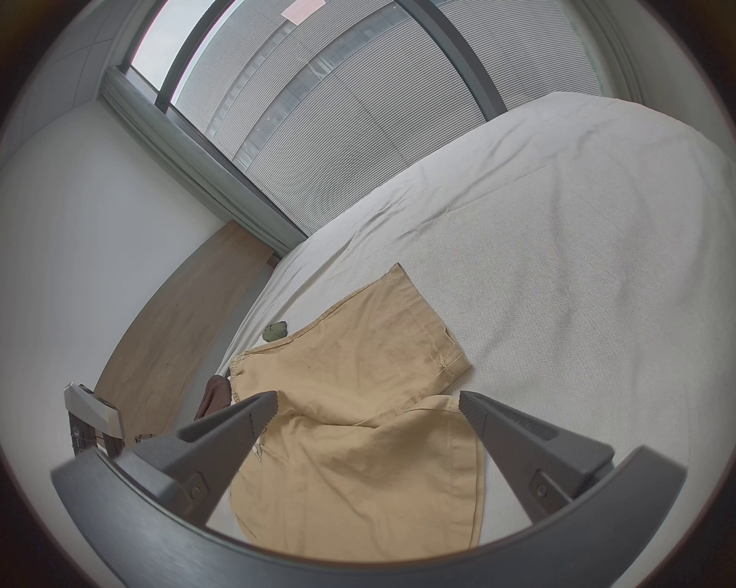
Is the surface at [307, 242] less than 53 cm from the camera?
nope
Which of the two, the surface at [491, 285] or the surface at [237, 268], is further from the camera?
the surface at [237, 268]
Depth to the surface at [518, 182], please.
approximately 27.4 cm
Depth check: is the surface at [215, 279] in front of the surface at [415, 354] from the camera's point of view?
nope
I need to know if the surface at [194, 301] is closer than 60 cm to the camera.
nope
So how far is the surface at [491, 285] from the surface at [415, 354]?
approximately 12.0 cm
